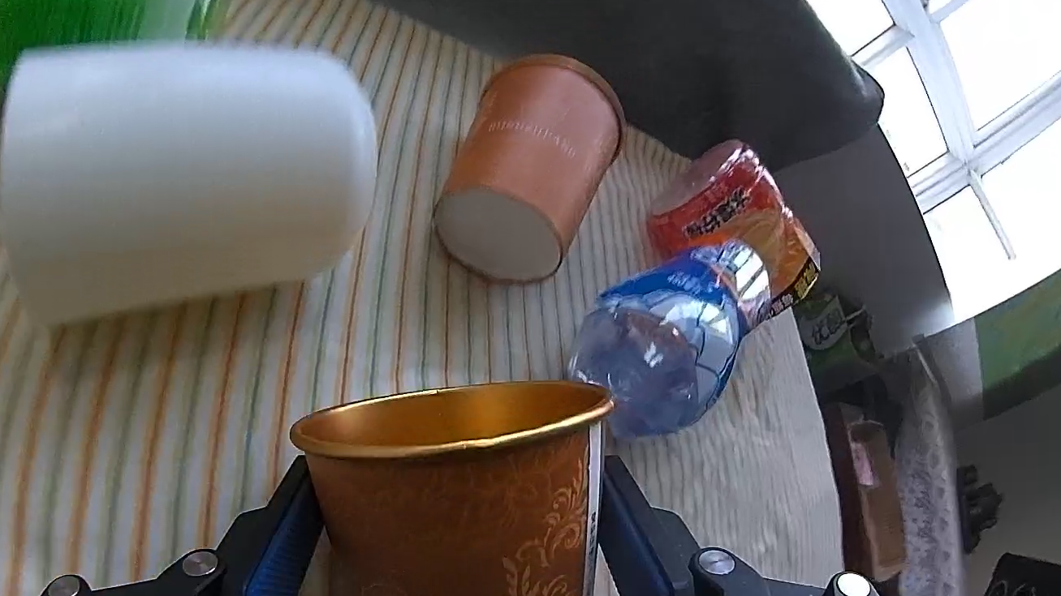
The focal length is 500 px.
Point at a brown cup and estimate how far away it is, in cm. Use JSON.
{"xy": [542, 141], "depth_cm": 18.1}
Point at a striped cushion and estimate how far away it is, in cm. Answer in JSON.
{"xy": [51, 474], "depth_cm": 10.0}
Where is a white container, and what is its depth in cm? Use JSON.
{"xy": [159, 174], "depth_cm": 9.0}
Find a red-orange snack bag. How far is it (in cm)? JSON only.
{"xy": [727, 196], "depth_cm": 25.0}
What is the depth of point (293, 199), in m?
0.114
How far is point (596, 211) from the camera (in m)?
0.283
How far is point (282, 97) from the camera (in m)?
0.107
